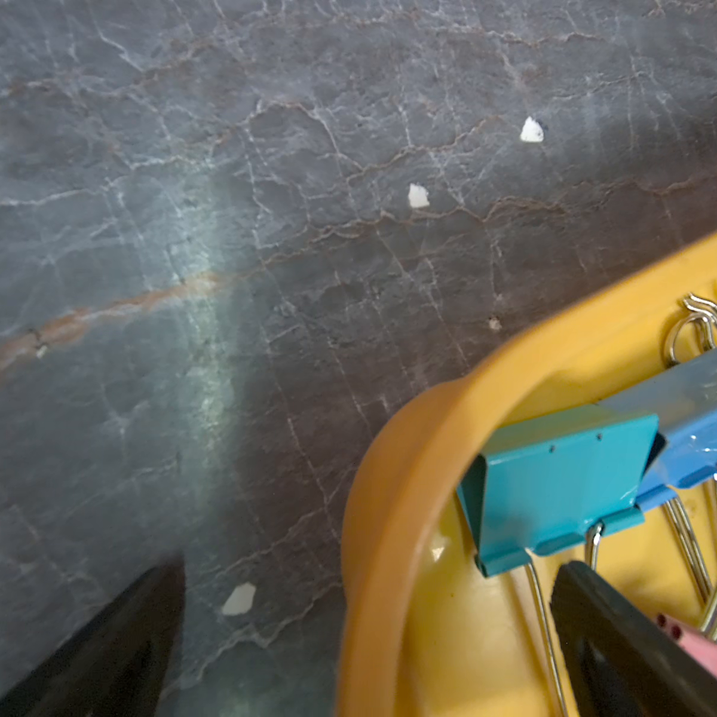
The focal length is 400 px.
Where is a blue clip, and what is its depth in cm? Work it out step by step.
Position in the image: (551, 476)
Opposite edges: (463, 511), (647, 458)
Size in the image = √((647 - 463)² + (511 - 458)²) = 191 px
True size ≈ 5.1 cm
Depth = focal length · true size / size in the image = 400 · 5.1 / 191 = 10.7 cm
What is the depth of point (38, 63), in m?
0.100
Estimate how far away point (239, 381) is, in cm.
10.7
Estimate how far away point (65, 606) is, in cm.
9.3
